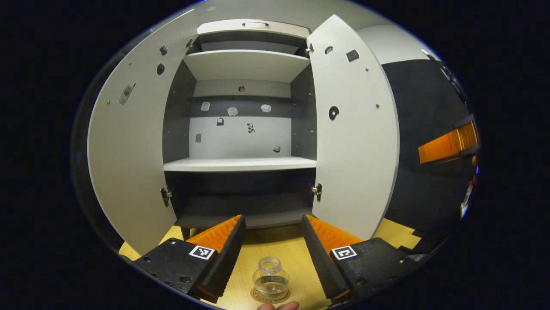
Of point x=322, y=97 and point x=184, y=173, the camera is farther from point x=184, y=173.
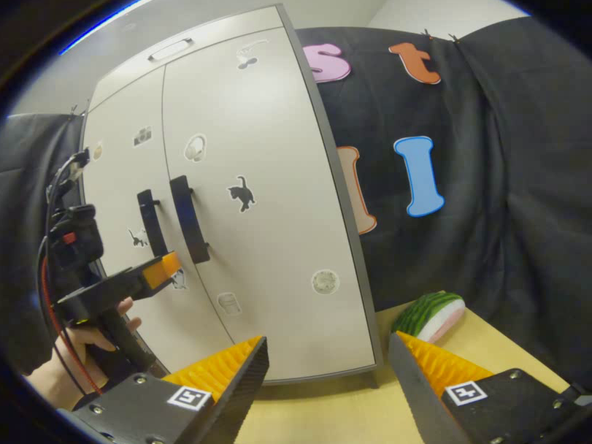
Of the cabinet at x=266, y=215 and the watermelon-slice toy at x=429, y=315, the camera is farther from the watermelon-slice toy.
